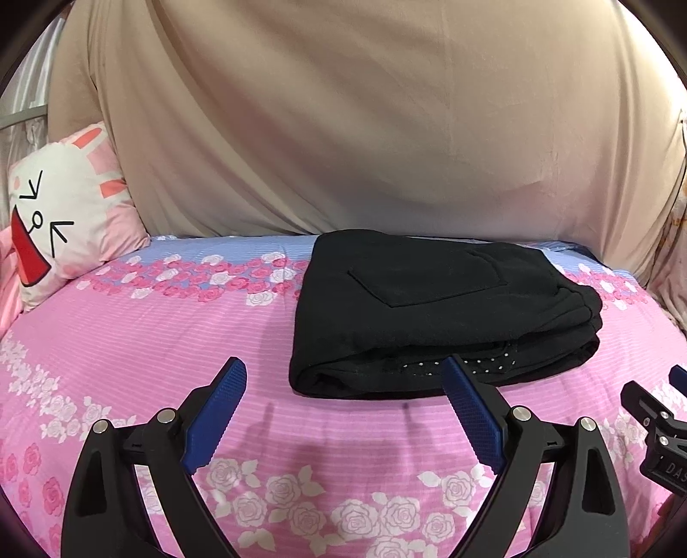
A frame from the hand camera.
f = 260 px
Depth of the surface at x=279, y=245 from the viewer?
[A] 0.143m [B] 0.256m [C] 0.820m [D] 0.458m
[D]
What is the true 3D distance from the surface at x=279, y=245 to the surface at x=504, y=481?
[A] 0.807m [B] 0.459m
[B]
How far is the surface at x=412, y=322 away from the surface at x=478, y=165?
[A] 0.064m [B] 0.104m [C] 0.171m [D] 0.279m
[D]
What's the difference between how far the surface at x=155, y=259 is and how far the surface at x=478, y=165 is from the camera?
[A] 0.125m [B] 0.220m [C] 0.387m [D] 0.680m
[A]
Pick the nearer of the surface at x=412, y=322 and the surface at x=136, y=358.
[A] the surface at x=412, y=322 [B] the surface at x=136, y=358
[A]
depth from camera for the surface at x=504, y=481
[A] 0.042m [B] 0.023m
[A]
